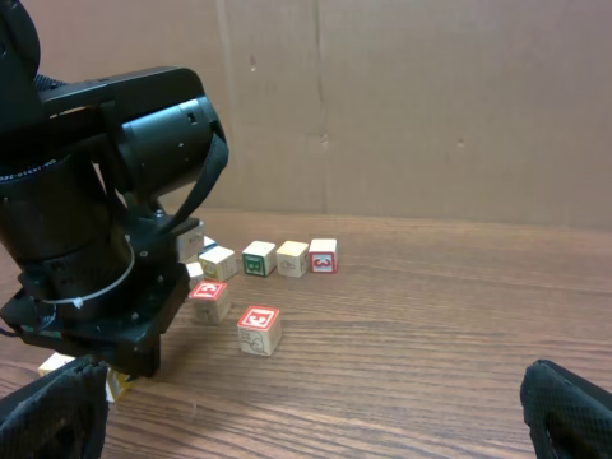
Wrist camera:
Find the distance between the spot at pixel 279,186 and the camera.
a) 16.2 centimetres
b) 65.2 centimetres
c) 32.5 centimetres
b
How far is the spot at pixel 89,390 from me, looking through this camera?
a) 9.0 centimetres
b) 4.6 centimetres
a
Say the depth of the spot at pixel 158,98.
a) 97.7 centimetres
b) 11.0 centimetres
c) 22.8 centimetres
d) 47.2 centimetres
c
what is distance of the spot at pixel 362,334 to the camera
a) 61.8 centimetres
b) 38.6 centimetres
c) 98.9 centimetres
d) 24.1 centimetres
b
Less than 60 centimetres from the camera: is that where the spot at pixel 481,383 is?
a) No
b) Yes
b
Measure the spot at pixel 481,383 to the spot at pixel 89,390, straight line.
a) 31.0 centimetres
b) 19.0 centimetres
a
